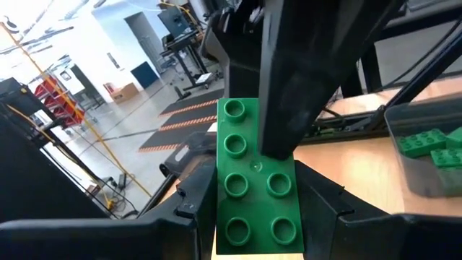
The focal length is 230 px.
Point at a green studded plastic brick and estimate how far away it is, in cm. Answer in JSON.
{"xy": [254, 183], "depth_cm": 8.7}
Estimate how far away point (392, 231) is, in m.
0.041
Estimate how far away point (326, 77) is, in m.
0.082
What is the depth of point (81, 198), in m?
1.450
